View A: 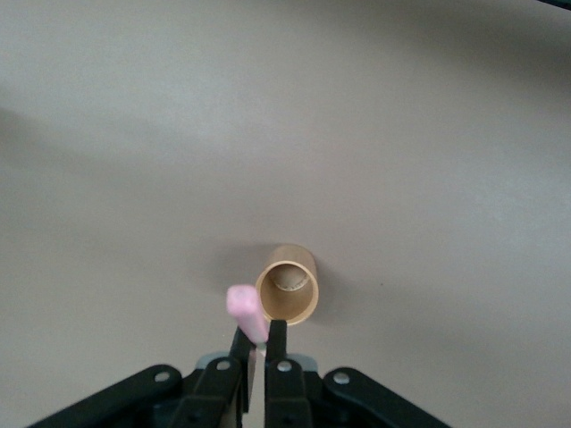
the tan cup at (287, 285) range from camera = 21.1 inches
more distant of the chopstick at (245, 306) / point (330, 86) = point (330, 86)
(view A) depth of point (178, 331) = 22.6 inches
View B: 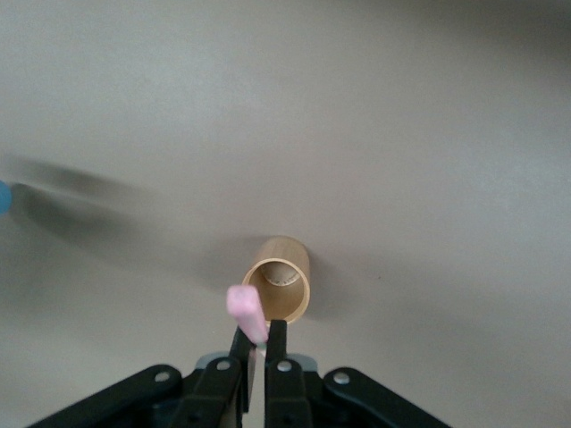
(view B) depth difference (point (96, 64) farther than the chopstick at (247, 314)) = 14.8 inches
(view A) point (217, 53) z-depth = 20.6 inches
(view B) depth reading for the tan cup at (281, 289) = 19.4 inches
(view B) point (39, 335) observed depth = 22.2 inches
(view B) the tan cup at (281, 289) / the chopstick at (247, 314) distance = 15.2 inches
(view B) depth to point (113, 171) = 20.2 inches
